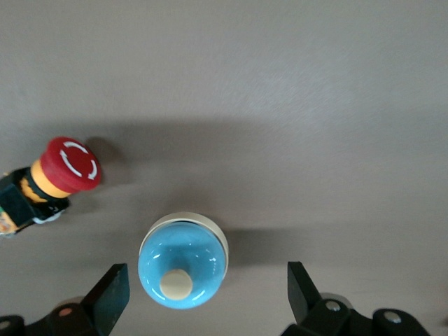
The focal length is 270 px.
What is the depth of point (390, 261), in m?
0.20
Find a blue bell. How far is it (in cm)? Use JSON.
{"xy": [183, 262], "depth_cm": 16.7}
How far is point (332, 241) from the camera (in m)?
0.20
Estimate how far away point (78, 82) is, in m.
0.18
